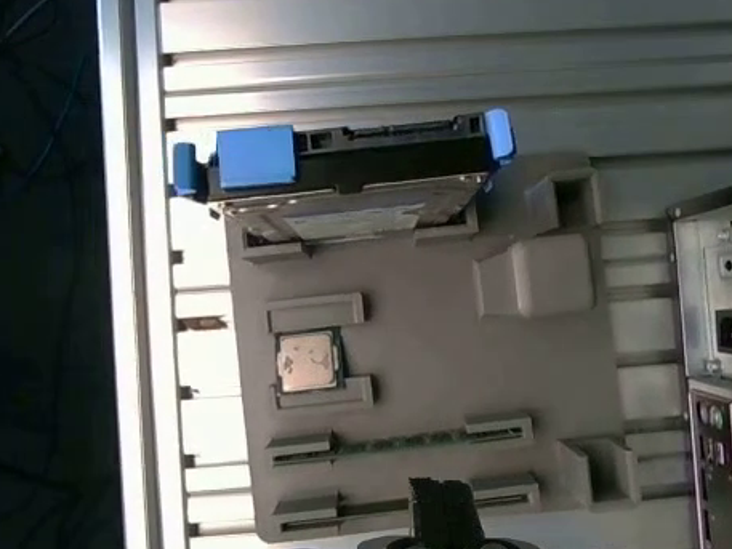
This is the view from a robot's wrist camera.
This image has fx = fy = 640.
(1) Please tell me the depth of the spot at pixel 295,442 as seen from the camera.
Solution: 0.349 m
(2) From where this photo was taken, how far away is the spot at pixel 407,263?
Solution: 0.367 m
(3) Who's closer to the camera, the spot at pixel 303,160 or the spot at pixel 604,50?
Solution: The spot at pixel 303,160
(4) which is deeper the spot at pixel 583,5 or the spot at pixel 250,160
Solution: The spot at pixel 583,5
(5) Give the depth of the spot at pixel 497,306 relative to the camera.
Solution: 0.328 m
